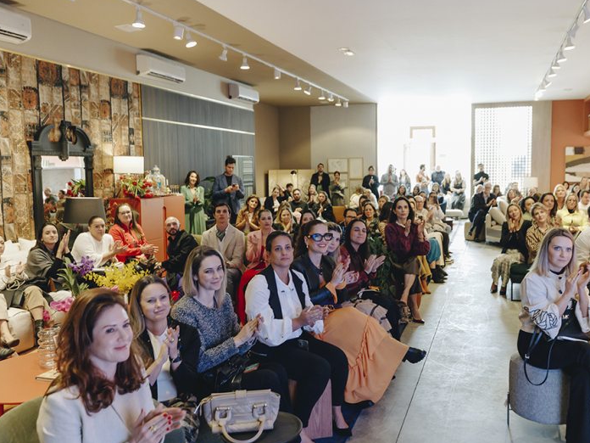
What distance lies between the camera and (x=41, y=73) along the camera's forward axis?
7.46m

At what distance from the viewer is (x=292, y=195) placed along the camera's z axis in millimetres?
11657

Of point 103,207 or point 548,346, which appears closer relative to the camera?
point 548,346

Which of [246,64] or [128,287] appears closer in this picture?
[128,287]

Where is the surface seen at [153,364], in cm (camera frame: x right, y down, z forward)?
(-68, 69, 274)

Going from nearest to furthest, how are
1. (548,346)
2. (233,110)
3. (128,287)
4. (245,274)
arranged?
(548,346), (128,287), (245,274), (233,110)

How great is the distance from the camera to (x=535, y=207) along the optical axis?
6803mm

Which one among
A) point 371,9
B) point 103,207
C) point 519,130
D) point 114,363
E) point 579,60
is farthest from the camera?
point 519,130

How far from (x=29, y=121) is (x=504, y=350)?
6261 mm

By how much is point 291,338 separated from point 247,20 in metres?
4.81

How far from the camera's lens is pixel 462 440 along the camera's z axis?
356cm

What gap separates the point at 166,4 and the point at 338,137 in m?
11.2

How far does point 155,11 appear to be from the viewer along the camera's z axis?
6.84 m

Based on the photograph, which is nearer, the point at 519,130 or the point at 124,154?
the point at 124,154

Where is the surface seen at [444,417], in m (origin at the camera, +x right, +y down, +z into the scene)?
(1.04, 1.36, 3.88)

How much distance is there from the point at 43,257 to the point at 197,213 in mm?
4628

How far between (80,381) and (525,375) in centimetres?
260

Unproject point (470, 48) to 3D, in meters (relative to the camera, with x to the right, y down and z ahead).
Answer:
(2.80, -2.75, 8.89)

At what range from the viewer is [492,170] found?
17329mm

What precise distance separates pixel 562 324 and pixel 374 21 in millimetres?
5013

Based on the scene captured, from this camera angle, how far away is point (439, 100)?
1580 cm

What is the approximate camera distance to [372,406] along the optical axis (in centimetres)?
410

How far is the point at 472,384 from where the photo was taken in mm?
4467
